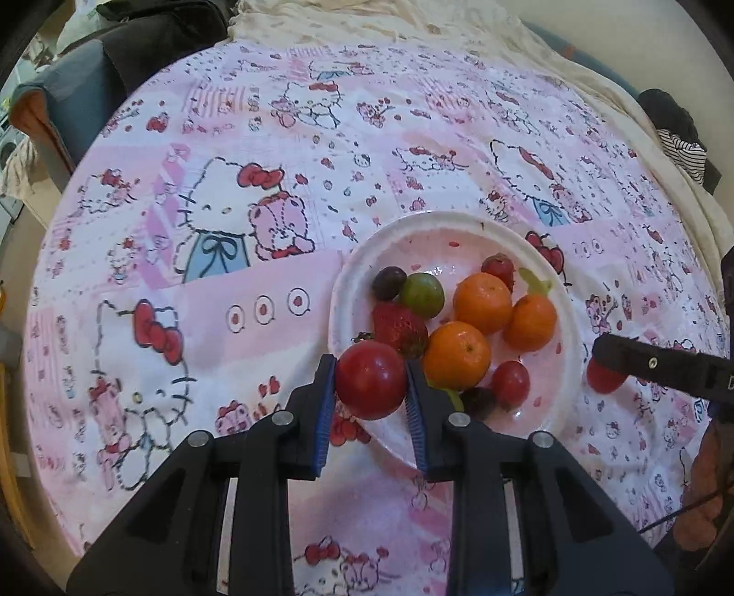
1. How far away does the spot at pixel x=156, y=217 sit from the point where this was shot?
approx. 174 mm
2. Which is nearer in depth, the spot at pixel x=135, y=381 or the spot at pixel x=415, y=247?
the spot at pixel x=135, y=381
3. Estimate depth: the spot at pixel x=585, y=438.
approx. 163 mm
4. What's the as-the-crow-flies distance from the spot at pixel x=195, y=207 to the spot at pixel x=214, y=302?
approx. 91 mm
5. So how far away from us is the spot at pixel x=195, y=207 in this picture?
approx. 195 mm
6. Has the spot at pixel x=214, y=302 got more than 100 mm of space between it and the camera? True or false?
true
